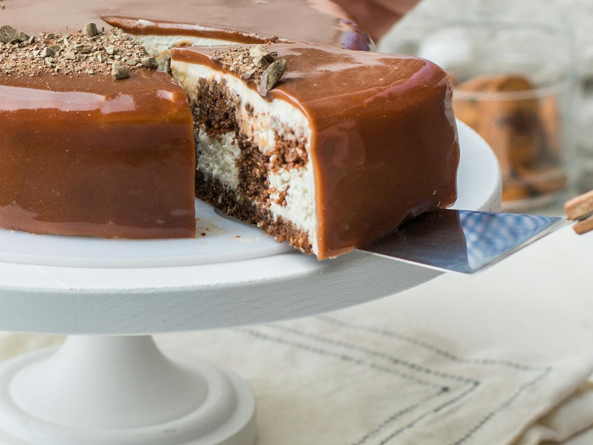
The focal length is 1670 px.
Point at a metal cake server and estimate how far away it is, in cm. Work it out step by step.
Position in the image: (462, 238)
Endpoints: (360, 248), (568, 221)
Span in the image = sqrt((568 - 360)**2 + (248 - 221)**2) = 210 px
Physical span ~ 6.9 cm
Distance from the camera = focal length * physical span / span in the image = 1670 * 6.9 / 210 = 54.9 cm
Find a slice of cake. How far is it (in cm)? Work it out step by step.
Position in the image: (318, 141)
Endpoints: (193, 115), (455, 168)
Span in the image = sqrt((455 - 193)**2 + (168 - 115)**2) = 267 px
Physical span ~ 9.3 cm
Distance from the camera = focal length * physical span / span in the image = 1670 * 9.3 / 267 = 58.2 cm
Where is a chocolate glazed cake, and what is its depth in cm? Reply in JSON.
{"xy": [158, 112], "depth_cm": 57.8}
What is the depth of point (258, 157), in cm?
59.9
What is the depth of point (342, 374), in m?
0.681
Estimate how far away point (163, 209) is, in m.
0.580
